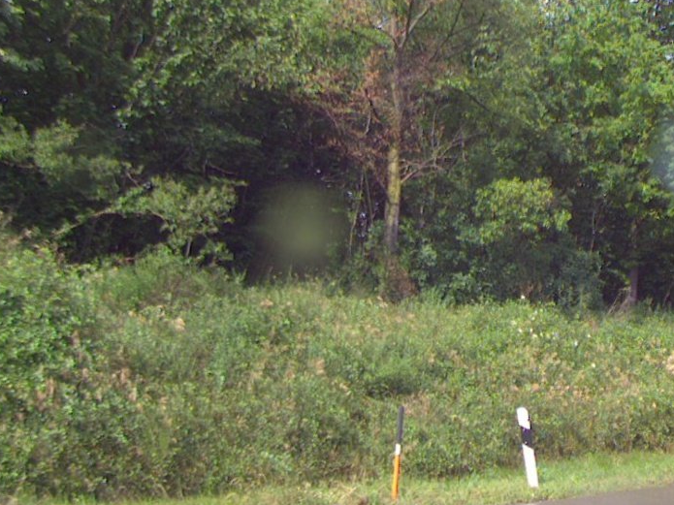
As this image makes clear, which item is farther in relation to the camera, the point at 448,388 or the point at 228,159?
the point at 228,159

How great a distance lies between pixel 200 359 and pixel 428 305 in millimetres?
7225

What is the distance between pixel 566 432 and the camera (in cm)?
1576

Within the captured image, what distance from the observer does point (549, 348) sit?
1843 centimetres

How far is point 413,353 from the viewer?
1624cm

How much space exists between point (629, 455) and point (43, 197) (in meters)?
11.1

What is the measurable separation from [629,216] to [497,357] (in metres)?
13.7

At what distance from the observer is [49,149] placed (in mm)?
15092

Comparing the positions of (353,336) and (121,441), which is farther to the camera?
(353,336)

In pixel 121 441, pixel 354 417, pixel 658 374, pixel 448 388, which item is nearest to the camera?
pixel 121 441

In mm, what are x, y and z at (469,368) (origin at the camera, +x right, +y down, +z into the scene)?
(2290, 1927, 16344)

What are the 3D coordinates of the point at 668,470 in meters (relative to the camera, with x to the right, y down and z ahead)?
(4.69, 2.95, 13.08)

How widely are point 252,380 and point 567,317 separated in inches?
382

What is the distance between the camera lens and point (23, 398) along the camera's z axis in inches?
445

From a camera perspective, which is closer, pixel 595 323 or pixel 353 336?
pixel 353 336

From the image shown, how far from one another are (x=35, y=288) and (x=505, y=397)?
295 inches

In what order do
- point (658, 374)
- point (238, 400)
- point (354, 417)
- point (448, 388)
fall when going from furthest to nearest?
point (658, 374)
point (448, 388)
point (354, 417)
point (238, 400)

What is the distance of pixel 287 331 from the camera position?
1502cm

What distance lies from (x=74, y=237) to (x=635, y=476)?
428 inches

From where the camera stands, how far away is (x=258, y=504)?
9.13 m

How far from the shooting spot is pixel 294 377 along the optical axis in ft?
44.3

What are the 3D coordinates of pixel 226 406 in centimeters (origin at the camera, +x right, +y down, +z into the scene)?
(-146, 199, 1288)

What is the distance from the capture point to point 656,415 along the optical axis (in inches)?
681
